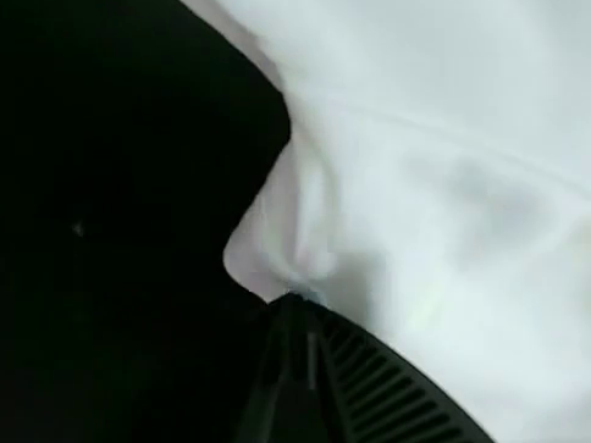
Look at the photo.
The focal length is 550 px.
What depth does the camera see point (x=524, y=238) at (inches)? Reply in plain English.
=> I'd say 5in.
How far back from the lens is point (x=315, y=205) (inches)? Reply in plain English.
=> Roughly 5in from the viewpoint.
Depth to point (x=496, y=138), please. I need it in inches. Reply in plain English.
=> Close to 4in.
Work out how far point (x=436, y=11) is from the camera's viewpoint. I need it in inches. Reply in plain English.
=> Roughly 4in from the viewpoint.
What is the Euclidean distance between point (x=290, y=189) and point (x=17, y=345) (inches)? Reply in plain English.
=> Straight line: 4in.
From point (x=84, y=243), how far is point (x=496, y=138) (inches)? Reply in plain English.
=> Close to 4in.
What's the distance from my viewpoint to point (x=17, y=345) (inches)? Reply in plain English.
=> It's roughly 7in from the lens.
